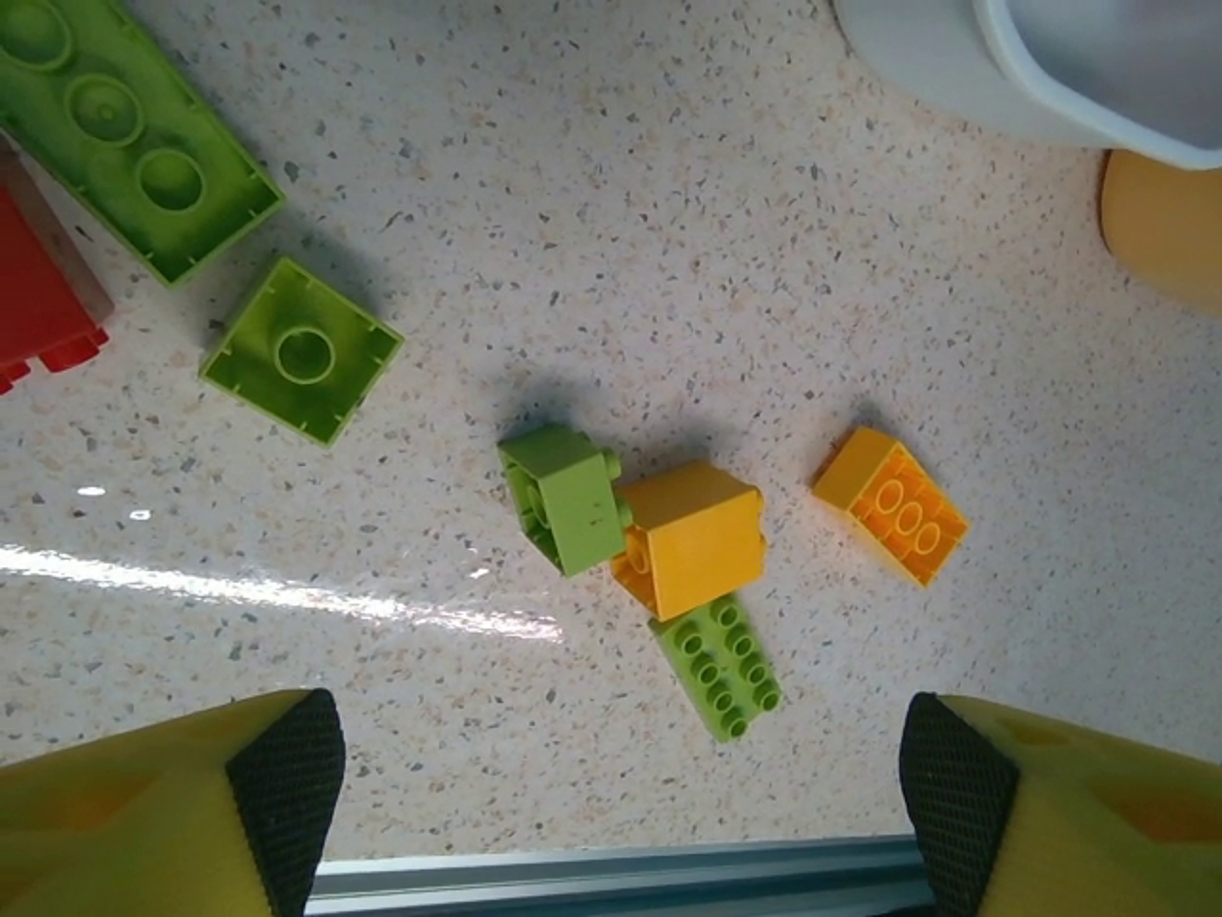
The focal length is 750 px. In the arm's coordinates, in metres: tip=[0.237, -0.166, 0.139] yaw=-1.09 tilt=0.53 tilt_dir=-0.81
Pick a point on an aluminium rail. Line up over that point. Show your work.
Aluminium rail: at (611, 879)
Spot straight below the gripper: (390, 448)
Gap right in the image ≈ 0.067 m
Gap up in the image ≈ -0.195 m
Image right, in the arm's axes = (cos(yaw), sin(yaw)) = (cos(-1.09), sin(-1.09)) = (0.462, -0.887)
Image up, in the arm's axes = (-sin(yaw), cos(yaw)) = (0.887, 0.462)
Move = gap right × image right + gap up × image up = 0.067 × (0.462, -0.887) + (-0.195) × (0.887, 0.462) = (-0.142, -0.150) m
New position = tip + move = (0.237, -0.166) + (-0.142, -0.150) = (0.095, -0.316) m
Length of the move = √((-0.142)² + (-0.150)²) = 0.207 m
Lined up before moving (within 0.02 m)? 0.207 ≥ 0.02, so no
